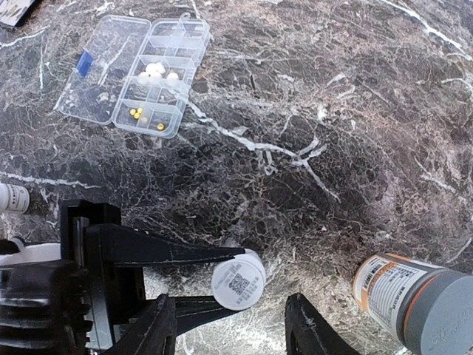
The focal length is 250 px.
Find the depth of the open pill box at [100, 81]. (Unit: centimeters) Maybe 25 cm.
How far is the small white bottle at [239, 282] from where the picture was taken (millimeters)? Depth: 114 mm.
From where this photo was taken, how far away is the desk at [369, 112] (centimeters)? Somewhere near 20 cm.
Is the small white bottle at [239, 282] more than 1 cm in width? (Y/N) Y
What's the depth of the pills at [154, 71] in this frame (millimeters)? It's roughly 221 mm from the lens.
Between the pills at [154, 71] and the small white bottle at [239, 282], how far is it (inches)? It comes to 8 in.
